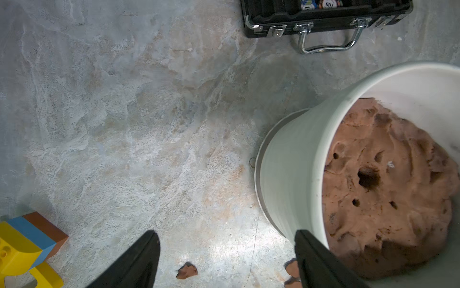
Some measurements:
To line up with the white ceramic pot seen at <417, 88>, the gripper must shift right.
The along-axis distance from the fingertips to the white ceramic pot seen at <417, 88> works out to 4.0 inches.
